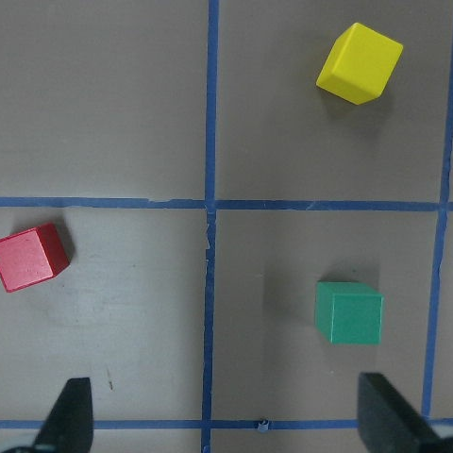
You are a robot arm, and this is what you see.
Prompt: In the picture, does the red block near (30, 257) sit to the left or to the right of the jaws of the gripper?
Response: Left.

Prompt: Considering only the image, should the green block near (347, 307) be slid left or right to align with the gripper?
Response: Left.

